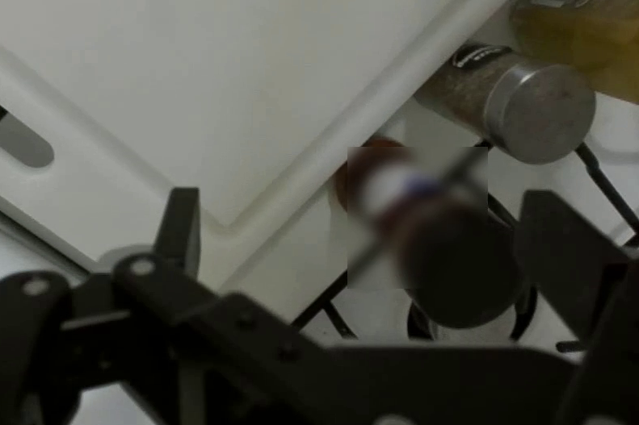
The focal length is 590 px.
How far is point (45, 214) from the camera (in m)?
0.277
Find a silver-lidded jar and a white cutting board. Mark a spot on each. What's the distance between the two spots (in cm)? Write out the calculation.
Silver-lidded jar: pixel (518, 99), depth ≈ 24.7 cm
White cutting board: pixel (202, 8), depth ≈ 25.8 cm
Difference in the image plane ≈ 13.9 cm
Depth difference = 25.8 - 24.7 = 1.1 cm
Distance = sqrt(difference in the image plane^2 + depth difference^2) = sqrt(13.9^2 + 1.1^2) = 13.9 cm
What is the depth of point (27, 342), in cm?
9.3
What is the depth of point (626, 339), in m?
0.088
